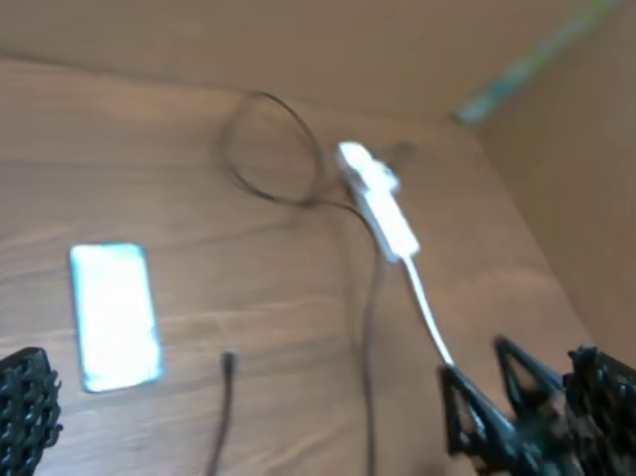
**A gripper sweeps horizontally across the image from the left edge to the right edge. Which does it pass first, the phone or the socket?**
the phone

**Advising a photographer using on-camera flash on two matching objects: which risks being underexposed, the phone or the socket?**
the socket

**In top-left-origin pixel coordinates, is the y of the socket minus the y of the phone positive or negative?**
negative

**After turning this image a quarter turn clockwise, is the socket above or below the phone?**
below

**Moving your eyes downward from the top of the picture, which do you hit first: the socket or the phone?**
the socket

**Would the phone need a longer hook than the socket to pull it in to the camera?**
no

